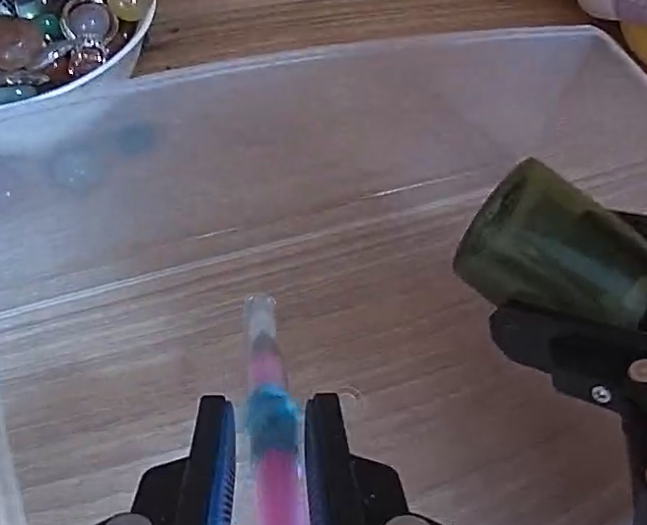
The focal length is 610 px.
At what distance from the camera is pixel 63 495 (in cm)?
15.7

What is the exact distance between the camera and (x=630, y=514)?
0.179m

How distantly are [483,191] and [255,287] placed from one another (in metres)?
0.106

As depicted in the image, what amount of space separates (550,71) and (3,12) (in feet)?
0.665

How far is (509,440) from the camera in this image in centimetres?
18.9

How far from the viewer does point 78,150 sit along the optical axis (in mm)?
158

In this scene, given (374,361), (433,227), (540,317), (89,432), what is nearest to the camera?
(540,317)

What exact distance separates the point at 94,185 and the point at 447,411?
0.437 feet

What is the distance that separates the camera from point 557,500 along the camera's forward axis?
0.589ft

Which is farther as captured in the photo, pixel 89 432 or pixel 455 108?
pixel 455 108

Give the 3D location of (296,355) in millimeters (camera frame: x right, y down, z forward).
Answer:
(-9, 30, 194)

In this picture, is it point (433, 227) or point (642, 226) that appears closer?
point (642, 226)

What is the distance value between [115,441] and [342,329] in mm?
82

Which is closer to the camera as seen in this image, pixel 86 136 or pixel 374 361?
pixel 86 136

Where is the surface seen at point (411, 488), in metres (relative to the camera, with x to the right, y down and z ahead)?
(0.028, 0.069, 0.176)

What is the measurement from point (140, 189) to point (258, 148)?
0.132 ft

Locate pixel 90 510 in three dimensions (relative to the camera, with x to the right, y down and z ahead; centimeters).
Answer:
(-6.7, 7.2, 15.6)

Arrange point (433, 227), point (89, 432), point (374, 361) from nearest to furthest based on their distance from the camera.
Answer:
point (89, 432) → point (374, 361) → point (433, 227)

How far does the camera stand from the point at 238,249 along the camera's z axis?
212 millimetres

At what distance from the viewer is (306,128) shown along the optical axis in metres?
0.191

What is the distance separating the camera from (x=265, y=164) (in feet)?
0.652

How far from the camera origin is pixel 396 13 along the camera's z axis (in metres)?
0.319

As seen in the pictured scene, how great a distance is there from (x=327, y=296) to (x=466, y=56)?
94 mm
